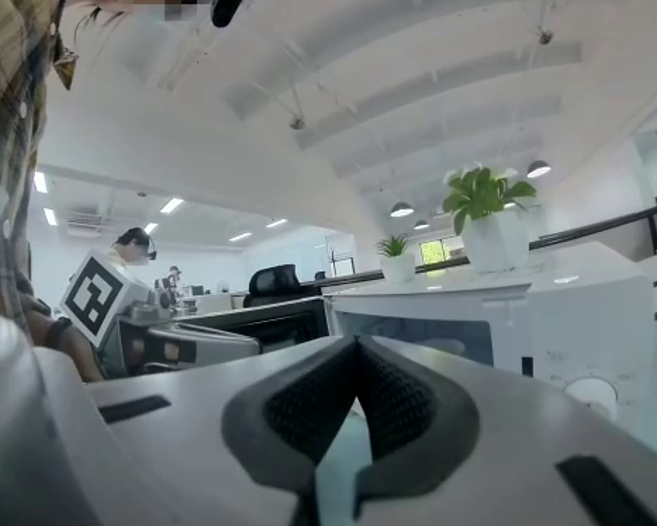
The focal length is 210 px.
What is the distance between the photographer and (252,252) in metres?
5.581

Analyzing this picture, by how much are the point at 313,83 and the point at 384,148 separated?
201.9cm

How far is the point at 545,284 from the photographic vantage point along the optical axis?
105 millimetres

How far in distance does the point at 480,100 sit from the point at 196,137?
4.402 metres

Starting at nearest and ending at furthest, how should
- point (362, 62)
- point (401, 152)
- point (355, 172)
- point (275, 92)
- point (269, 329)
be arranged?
point (269, 329) < point (362, 62) < point (275, 92) < point (401, 152) < point (355, 172)

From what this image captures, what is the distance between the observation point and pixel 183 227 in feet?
14.408

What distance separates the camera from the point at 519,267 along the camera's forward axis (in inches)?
7.29

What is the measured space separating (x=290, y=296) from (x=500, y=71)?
404.7cm

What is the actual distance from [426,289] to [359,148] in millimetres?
4255

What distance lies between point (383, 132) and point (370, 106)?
0.666 m

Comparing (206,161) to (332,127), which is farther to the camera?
(332,127)

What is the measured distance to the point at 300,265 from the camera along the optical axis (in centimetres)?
557.4

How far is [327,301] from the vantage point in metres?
0.404

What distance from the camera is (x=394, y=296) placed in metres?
0.254

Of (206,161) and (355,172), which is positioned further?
(355,172)

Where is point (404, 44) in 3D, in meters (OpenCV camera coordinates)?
(0.855, -2.716, 1.705)

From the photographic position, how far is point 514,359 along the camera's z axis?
0.135m

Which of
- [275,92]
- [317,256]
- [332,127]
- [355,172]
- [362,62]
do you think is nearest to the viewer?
[362,62]

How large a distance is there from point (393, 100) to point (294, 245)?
407.7 centimetres

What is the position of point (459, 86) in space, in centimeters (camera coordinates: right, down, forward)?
(193.3, -267.7, 217.3)

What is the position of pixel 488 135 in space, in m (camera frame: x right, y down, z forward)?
(3.139, -2.484, 2.995)

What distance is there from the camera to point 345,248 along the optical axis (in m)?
5.628

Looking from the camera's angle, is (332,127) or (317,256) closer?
(332,127)
